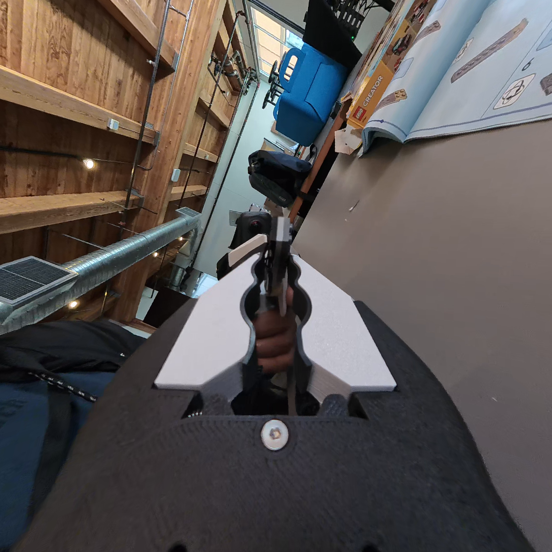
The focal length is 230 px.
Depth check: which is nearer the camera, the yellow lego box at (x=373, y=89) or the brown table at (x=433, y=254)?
the brown table
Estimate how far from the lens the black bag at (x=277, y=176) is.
103.6 centimetres
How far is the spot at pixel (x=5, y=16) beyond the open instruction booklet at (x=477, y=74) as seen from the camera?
177.4 centimetres
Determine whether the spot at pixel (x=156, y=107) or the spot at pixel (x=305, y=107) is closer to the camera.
the spot at pixel (x=305, y=107)
